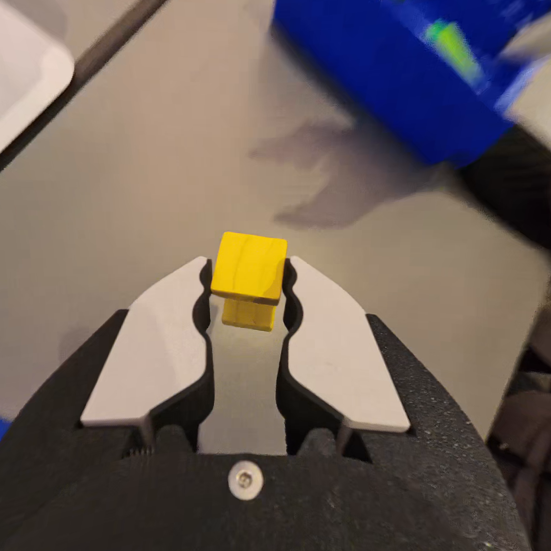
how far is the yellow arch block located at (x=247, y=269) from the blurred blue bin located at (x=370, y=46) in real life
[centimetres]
31.1 cm
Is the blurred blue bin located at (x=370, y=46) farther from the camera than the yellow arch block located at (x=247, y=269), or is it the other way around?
the blurred blue bin
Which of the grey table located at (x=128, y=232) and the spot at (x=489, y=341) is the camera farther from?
the spot at (x=489, y=341)
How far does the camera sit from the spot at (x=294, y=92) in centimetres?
34.6 cm
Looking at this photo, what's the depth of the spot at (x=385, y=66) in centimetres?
31.3 cm
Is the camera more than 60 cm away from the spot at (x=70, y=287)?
nope
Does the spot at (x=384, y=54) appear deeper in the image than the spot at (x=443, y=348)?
nope
